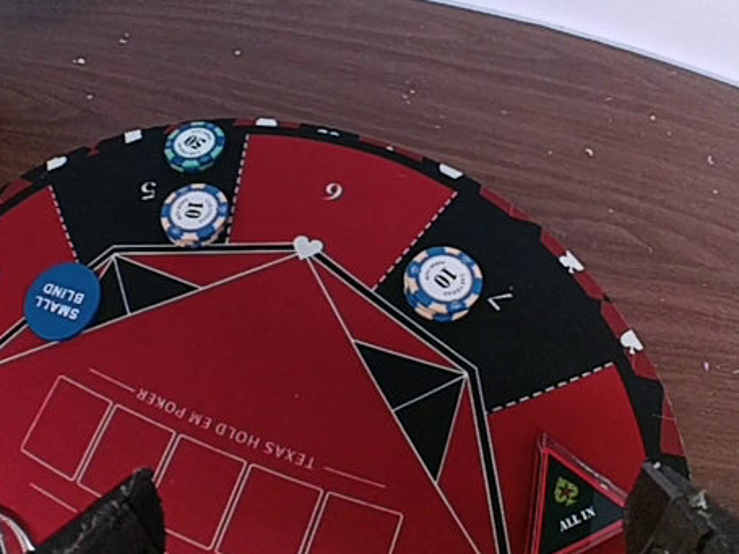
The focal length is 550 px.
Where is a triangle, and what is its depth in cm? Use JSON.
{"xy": [406, 379], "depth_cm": 26.2}
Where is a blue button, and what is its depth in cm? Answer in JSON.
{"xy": [64, 298], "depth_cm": 26.5}
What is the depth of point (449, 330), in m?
0.280
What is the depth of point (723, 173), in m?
0.383
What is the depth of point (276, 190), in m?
0.328
